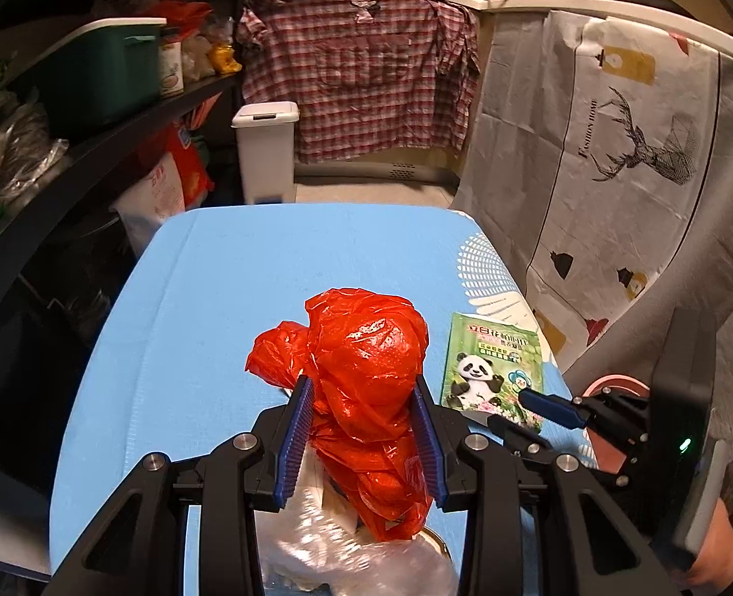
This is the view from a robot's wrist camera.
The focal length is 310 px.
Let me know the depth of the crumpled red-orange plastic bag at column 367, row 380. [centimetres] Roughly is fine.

11 centimetres

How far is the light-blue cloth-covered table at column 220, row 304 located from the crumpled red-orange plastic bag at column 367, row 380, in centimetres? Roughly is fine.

23 centimetres

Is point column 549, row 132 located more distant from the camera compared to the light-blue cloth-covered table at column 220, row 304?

yes

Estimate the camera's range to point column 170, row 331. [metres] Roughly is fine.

0.25 metres

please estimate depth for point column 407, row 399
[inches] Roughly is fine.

4 inches

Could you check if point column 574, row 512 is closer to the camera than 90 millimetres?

yes

